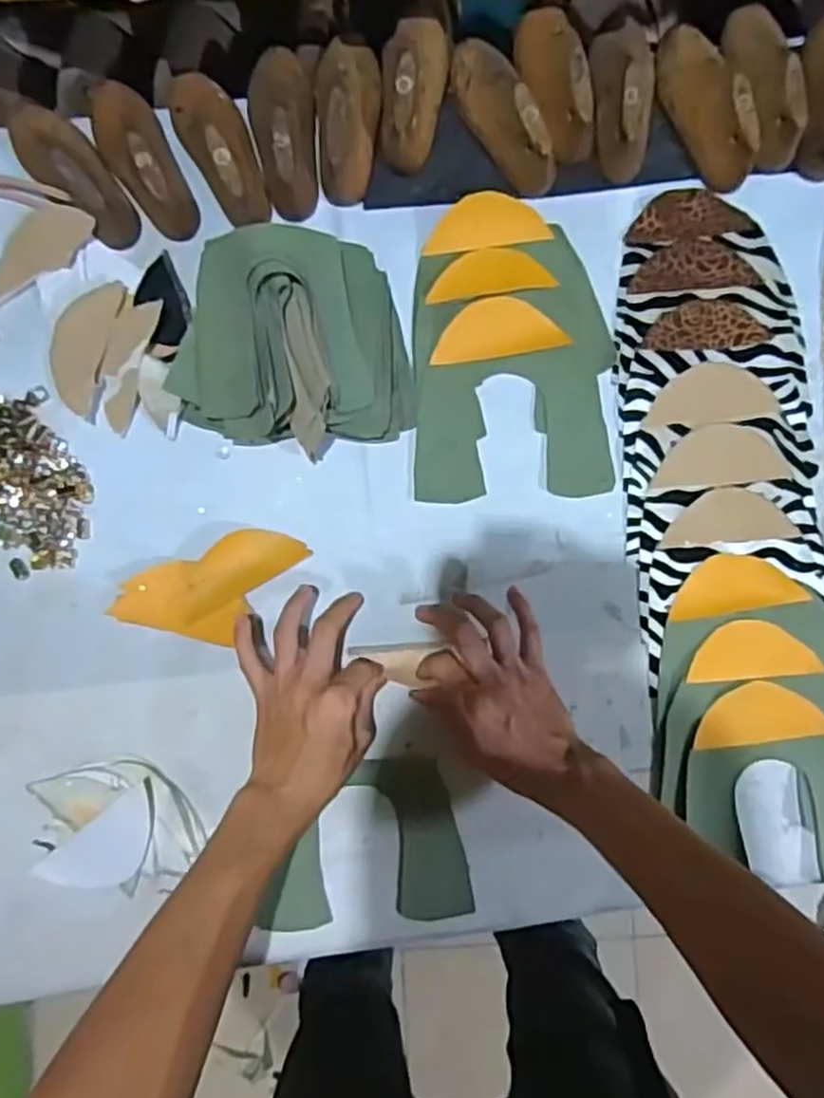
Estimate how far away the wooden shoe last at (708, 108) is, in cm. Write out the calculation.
Endpoints: (669, 30), (747, 175)
True span ≈ 13.0 cm
Apparent span = √((747 − 669)² + (175 − 30)²) = 165 px
Focal length ≈ 740 px
Depth = focal length × true span / apparent span = 740 × 13.0 / 165 = 58.3 cm
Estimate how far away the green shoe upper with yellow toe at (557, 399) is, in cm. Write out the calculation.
Endpoints: (481, 298), (480, 497)
True span ≈ 15.8 cm
Apparent span = √((481 − 480)² + (497 − 298)²) = 199 px
Depth = focal length × true span / apparent span = 740 × 15.8 / 199 = 58.8 cm
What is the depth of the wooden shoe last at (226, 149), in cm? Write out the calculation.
Endpoints: (183, 74), (258, 223)
True span ≈ 13.1 cm
Apparent span = √((258 − 183)² + (223 − 74)²) = 167 px
Depth = focal length × true span / apparent span = 740 × 13.1 / 167 = 58.0 cm
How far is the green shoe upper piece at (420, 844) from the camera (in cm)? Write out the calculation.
Endpoints: (262, 905), (475, 905)
True span ≈ 16.2 cm
Apparent span = 475 − 262 = 213 px
Depth = focal length × true span / apparent span = 740 × 16.2 / 213 = 56.3 cm
